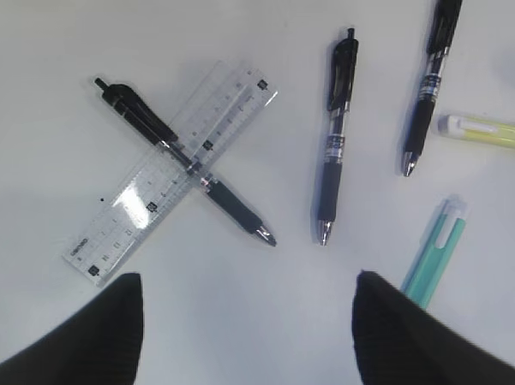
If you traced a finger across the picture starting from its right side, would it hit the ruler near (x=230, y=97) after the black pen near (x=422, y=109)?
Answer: yes
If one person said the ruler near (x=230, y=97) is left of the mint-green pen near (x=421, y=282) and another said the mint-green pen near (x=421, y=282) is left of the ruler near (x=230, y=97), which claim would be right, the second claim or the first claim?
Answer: the first claim
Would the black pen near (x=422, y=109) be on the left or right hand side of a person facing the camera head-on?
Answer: left
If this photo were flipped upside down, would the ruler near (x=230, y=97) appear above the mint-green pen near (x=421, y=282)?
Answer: no
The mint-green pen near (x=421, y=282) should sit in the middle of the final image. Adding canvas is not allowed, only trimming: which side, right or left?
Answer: left
